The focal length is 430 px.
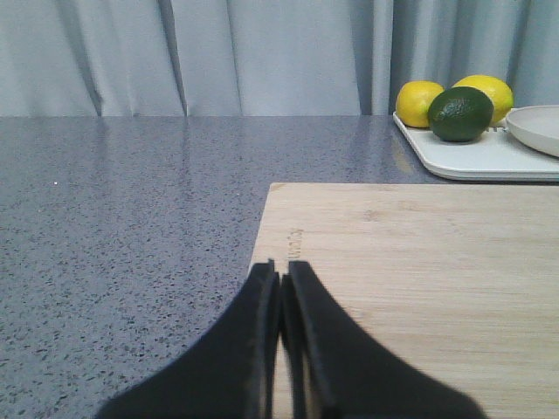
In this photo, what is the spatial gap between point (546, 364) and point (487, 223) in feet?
0.429

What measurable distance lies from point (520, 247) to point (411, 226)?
0.066 m

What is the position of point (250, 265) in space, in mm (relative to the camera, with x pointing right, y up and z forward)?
(-18, -46, 260)

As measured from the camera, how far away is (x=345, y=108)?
26.96 inches

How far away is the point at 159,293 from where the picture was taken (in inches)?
10.22

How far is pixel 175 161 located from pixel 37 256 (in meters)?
0.213

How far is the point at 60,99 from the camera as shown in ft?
2.273

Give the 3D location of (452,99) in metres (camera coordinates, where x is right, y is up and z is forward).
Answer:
(0.198, 0.104, 0.498)

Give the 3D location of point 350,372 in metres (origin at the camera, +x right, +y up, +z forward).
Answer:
(0.011, -0.028, 0.067)

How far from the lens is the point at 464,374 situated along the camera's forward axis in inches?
7.15

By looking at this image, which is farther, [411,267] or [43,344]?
[411,267]

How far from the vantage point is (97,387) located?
0.197 meters

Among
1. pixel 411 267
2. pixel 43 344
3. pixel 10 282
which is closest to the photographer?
pixel 43 344

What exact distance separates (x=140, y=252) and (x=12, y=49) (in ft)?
1.769

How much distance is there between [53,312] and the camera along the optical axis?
24.6 cm

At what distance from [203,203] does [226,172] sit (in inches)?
3.15

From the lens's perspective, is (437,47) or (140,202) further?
(437,47)

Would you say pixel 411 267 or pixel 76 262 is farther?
pixel 76 262

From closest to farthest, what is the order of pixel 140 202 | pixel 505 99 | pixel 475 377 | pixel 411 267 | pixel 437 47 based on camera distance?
pixel 475 377, pixel 411 267, pixel 140 202, pixel 505 99, pixel 437 47

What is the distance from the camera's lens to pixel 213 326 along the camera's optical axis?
0.084 meters

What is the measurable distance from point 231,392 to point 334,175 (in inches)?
15.19

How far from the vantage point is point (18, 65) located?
67.2 centimetres

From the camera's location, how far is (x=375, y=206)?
329mm
